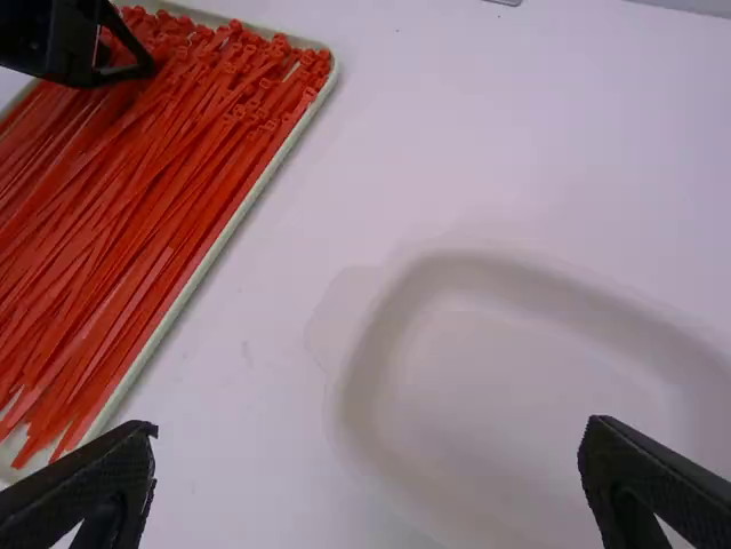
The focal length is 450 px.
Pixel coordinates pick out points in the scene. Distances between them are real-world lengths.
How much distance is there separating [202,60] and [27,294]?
0.22 metres

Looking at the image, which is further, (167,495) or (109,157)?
(109,157)

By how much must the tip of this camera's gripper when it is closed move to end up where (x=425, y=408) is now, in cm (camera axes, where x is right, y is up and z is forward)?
(3.2, -3.7, 15.5)

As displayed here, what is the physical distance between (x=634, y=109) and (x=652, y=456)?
12.47 inches

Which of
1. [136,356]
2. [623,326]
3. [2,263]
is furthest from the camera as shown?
[2,263]

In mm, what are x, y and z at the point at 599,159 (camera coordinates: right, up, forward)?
(157, 81, 301)

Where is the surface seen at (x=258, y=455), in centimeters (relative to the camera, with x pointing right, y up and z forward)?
(-6.2, -10.1, 25.5)

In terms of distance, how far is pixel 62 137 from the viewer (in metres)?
0.36

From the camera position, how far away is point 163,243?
307 mm

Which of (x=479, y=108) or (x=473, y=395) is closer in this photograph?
(x=473, y=395)

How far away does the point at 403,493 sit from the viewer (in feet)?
0.70

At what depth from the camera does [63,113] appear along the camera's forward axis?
1.211 feet

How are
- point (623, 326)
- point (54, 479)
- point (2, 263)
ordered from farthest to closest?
point (2, 263) > point (623, 326) > point (54, 479)

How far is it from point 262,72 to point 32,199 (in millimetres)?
200

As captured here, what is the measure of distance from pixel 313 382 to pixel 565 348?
14.7 centimetres

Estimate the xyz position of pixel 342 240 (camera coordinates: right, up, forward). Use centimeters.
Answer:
(-1.7, 2.6, 30.3)

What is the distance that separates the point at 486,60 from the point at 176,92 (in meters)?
0.25

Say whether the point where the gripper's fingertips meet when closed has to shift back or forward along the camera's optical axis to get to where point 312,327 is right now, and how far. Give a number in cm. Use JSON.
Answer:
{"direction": "forward", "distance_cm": 14.7}

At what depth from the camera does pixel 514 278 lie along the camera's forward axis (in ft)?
0.82

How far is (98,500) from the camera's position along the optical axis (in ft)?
0.25

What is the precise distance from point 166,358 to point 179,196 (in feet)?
0.38

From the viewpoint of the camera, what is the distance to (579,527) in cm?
21.6

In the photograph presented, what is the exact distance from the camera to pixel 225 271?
0.31 meters

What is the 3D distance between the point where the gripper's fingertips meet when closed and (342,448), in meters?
0.13

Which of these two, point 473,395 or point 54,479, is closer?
point 54,479

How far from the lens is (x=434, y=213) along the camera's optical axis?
302 mm

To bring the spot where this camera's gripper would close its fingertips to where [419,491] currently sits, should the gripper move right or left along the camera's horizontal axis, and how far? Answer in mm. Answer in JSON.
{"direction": "right", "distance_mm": 26}
